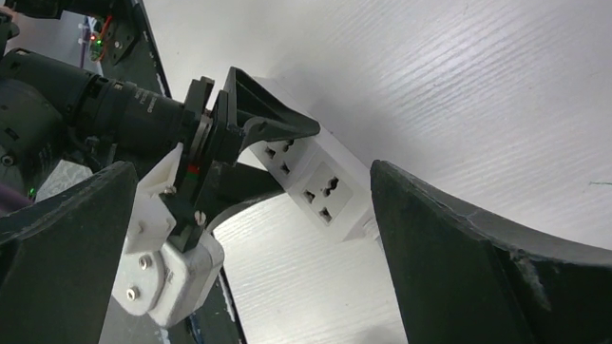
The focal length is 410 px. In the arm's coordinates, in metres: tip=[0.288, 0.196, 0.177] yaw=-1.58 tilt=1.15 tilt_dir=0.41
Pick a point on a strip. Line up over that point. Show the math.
Strip: pixel (314, 178)
Where the gripper would land: (423, 165)
Offset right in the picture ≈ -0.071 m
Offset up in the picture ≈ -0.010 m
Picture right, in the arm's axes = (cos(yaw), sin(yaw)) = (cos(-1.58), sin(-1.58)) = (-0.009, -1.000)
Picture up, in the arm's axes = (-sin(yaw), cos(yaw)) = (1.000, -0.009)
Move = offset right × picture right + offset up × picture up = -0.071 × (-0.009, -1.000) + (-0.010) × (1.000, -0.009) = (-0.009, 0.071) m
Goal = tip + move = (0.288, 0.196) + (-0.009, 0.071) = (0.279, 0.267) m
Distance to move = √((-0.009)² + 0.071²) = 0.072 m
Lined up already (within 0.02 m)? 0.072 ≥ 0.02, so no
